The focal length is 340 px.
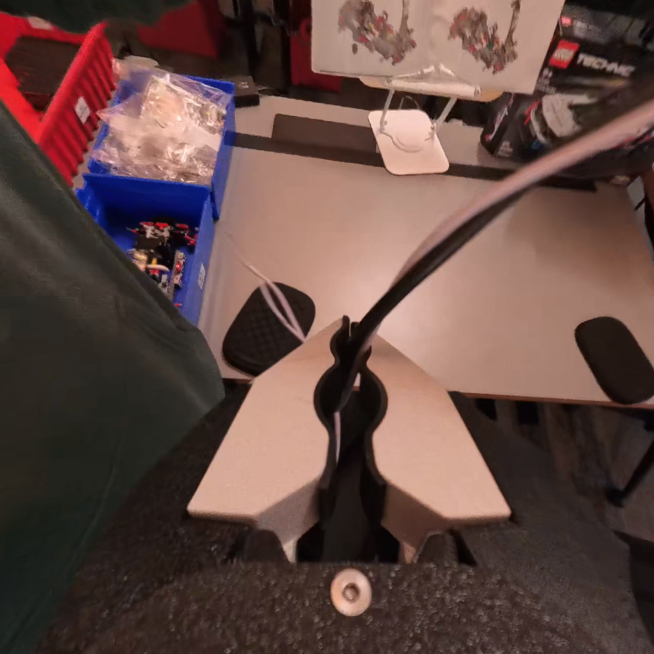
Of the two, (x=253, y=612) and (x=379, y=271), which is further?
(x=379, y=271)

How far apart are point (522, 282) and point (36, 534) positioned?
0.832 meters

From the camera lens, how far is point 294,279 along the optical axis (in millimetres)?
700

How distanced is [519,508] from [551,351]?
73.6cm

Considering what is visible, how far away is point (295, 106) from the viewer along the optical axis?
930 mm

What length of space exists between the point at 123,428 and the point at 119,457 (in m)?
0.017

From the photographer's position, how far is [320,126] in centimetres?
90.4

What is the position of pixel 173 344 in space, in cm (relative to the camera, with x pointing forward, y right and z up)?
(29.2, -12.6, -1.6)

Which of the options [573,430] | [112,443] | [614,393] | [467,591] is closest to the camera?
[467,591]

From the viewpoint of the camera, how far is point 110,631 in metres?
0.047

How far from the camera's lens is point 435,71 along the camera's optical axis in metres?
0.717

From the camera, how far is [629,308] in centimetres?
71.9

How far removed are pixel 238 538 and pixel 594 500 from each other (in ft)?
5.565

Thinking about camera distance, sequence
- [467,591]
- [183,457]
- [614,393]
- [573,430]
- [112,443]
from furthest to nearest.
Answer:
1. [573,430]
2. [614,393]
3. [112,443]
4. [183,457]
5. [467,591]

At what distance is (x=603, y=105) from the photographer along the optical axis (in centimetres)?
74.7

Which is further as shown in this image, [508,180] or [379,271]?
[379,271]

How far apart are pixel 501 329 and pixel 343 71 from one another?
0.612 meters

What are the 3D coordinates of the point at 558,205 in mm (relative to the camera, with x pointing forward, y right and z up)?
(846, 590, 304)

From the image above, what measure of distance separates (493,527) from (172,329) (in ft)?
0.966

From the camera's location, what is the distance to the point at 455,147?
2.988 ft

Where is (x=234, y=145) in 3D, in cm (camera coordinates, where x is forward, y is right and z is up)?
(85.1, -21.1, 41.7)

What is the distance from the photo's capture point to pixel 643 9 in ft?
2.244

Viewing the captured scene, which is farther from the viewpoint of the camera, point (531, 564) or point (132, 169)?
point (132, 169)
